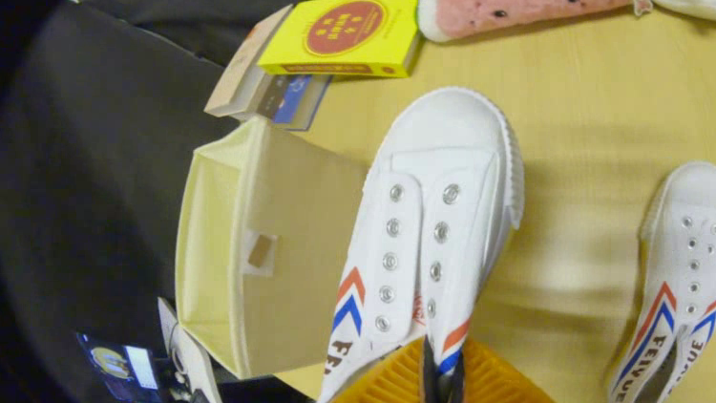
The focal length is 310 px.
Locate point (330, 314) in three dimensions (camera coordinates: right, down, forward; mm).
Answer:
(-37, 141, 320)

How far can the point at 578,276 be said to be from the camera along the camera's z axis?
0.208m

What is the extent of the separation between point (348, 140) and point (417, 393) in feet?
1.287

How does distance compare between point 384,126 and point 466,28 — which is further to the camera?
point 384,126

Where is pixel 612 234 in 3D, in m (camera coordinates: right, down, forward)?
(0.213, 0.034, 0.195)

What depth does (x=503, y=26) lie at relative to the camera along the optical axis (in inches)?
11.51

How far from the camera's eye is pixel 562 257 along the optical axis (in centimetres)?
22.2

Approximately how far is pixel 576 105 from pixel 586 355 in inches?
11.31

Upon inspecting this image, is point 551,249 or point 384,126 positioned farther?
point 384,126

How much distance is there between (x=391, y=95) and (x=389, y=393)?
405 millimetres

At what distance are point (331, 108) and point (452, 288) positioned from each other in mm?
436

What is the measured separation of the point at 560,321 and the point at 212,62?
1.167 m

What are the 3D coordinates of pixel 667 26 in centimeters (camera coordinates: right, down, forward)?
(34.7, -26.5, 16.1)

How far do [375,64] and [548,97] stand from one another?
23.2cm

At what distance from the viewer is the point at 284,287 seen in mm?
278

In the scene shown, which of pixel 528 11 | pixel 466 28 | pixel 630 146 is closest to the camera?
pixel 630 146

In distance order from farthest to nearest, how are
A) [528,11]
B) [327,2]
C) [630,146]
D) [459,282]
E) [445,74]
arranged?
[327,2]
[445,74]
[528,11]
[630,146]
[459,282]

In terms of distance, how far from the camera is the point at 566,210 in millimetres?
229

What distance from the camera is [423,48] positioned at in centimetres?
39.7

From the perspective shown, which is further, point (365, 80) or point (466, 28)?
point (365, 80)

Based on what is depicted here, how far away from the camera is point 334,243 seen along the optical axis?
33.6 cm

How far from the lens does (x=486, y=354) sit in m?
0.104

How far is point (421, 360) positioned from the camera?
0.108 m
